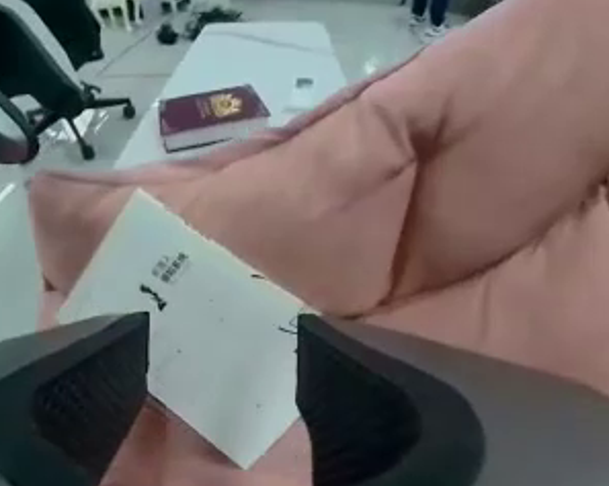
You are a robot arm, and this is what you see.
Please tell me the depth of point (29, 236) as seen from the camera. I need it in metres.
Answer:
about 0.841 meters
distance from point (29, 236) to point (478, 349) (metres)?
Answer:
about 1.241 meters
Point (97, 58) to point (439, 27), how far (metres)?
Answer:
about 2.662 meters
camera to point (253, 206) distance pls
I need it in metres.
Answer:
about 0.259 meters
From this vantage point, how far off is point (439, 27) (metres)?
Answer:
about 2.255 meters
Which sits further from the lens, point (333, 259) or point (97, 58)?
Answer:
point (97, 58)
